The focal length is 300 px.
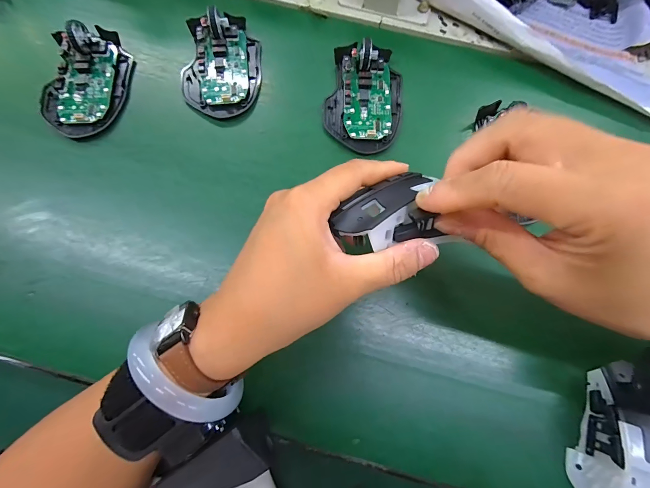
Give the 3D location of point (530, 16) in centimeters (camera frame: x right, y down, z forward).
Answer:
(22.6, -24.9, 33.2)

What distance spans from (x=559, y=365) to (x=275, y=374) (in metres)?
0.22

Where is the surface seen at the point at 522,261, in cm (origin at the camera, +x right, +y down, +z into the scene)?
(9.0, 0.8, 13.8)

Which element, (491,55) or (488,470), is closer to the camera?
(488,470)

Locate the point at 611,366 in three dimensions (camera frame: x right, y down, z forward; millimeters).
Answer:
(208, 89, 221)

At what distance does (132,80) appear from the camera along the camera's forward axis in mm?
288

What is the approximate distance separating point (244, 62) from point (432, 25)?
0.665 feet

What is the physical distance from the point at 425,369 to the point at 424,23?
34.1 cm

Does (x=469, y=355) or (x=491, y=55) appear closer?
(x=469, y=355)

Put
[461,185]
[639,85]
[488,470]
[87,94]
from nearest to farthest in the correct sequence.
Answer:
[461,185]
[488,470]
[87,94]
[639,85]

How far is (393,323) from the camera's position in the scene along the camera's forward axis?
0.24 m

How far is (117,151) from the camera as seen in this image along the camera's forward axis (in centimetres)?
27.4

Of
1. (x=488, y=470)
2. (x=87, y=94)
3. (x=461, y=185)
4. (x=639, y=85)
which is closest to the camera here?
(x=461, y=185)

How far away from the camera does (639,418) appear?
0.654 feet

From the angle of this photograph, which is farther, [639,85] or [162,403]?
[639,85]

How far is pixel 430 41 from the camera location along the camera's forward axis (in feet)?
1.08

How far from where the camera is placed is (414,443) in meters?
0.22

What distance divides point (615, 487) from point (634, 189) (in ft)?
0.71

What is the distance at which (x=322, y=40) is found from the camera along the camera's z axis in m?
0.32

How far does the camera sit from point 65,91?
27.5 centimetres

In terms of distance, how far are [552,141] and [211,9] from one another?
1.010 ft

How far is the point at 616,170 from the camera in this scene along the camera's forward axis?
0.10 meters

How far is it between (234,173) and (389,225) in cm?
17.4
